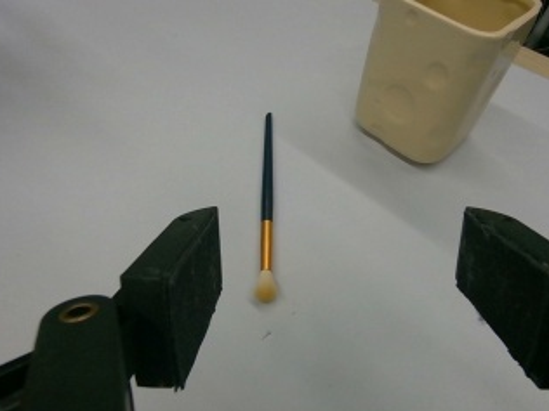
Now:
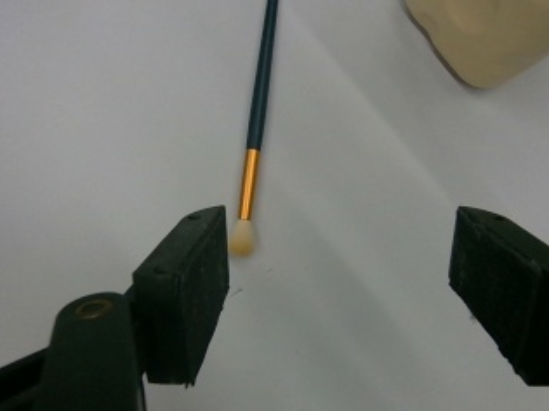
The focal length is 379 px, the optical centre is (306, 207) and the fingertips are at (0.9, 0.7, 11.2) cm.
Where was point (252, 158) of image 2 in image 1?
[266, 227]
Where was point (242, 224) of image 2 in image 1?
[265, 274]
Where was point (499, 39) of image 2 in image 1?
[424, 119]
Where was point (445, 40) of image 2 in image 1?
[392, 137]
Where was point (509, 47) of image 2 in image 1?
[433, 123]
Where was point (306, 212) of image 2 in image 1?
[317, 264]
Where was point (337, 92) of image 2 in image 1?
[325, 181]
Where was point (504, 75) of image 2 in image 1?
[440, 147]
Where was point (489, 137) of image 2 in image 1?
[449, 197]
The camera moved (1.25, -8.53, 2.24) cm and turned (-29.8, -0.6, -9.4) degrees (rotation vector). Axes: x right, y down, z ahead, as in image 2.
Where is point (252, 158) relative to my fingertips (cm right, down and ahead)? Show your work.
Same point in image 1: (266, 227)
Lens distortion: small
With the camera's turn undone = (266, 227) rotated by (29.8, 0.6, 9.4) degrees = (280, 9)
Shift in y = 9 - 158 = -149 px
Pixels from centre = 9 - 207 = -198 px
Depth = (focal length · move down - pixels from centre · move ahead) / shift = (379 · (-8.53) - (-198) · 2.24) / (-149) = (-3232.87 - (-443.52)) / (-149) = -2789.35 / (-149) = 18.7 cm
Right of the camera = (x - centre x) · depth / focal length = (252 - 306) · 18.7 / 379 = -2.7 cm
Down from the camera = (y - centre y) · depth / focal length = (158 - 207) · 18.7 / 379 = -2.4 cm
From the fingertips = (right, down, depth) - fingertips = (-2.7, -2.4, 18.7) - (0.9, 0.7, 11.2) = (-3.6, -3.1, 7.5) cm
Between the fingers? no
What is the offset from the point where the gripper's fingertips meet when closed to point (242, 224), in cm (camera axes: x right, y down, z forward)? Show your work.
Same point in image 1: (265, 274)
Lens distortion: small
With the camera's turn undone = (265, 274) rotated by (29.8, 0.6, 9.4) degrees = (273, 64)
Shift in y = 64 - 224 = -160 px
Pixels from centre = 64 - 207 = -143 px
Depth = (focal length · move down - pixels from centre · move ahead) / shift = (379 · (-8.53) - (-143) · 2.24) / (-160) = (-3232.87 - (-320.32)) / (-160) = -2912.55 / (-160) = 18.2 cm
Right of the camera = (x - centre x) · depth / focal length = (242 - 306) · 18.2 / 379 = -3.1 cm
Down from the camera = (y - centre y) · depth / focal length = (224 - 207) · 18.2 / 379 = 0.8 cm
From the fingertips = (right, down, depth) - fingertips = (-3.1, 0.8, 18.2) - (0.9, 0.7, 11.2) = (-4.0, 0.1, 7.0) cm
Between the fingers? no
